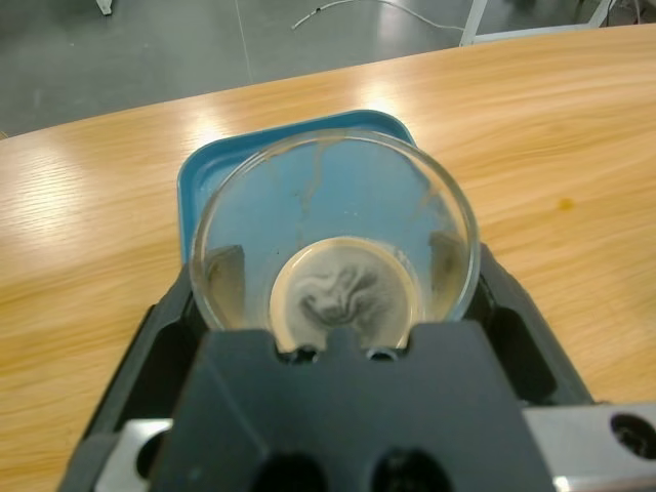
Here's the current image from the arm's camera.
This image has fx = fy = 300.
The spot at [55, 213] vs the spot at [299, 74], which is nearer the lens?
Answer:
The spot at [55, 213].
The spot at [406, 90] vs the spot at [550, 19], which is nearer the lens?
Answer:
The spot at [406, 90].
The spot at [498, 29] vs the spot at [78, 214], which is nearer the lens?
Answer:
The spot at [78, 214].
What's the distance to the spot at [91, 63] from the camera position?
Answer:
1.62m.
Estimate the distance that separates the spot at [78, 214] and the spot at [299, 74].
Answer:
1.56m.
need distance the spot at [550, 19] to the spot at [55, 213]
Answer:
2.37m.
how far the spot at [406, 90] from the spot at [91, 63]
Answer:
2.17m.
